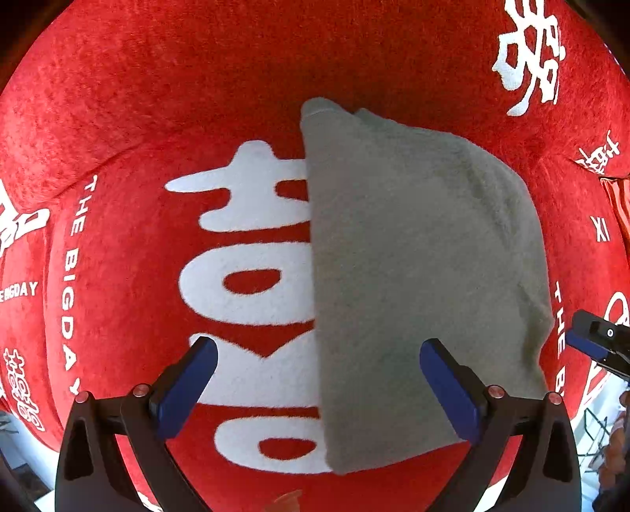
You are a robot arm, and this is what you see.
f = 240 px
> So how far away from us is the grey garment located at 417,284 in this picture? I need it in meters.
0.142 m
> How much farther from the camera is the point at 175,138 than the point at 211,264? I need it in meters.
0.033 m
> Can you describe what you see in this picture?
A folded piece of grey fabric lies on a plush red cloth printed with white lettering, with dark gripper fingers with blue pads reaching in from the bottom and another gripper visible at the right edge.
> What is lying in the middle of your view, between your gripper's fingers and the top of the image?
A folded grey cloth
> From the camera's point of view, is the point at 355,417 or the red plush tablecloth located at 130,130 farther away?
the red plush tablecloth located at 130,130
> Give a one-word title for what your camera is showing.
Laundry
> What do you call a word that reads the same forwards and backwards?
A word that reads the same in both directions is called a palindrome.
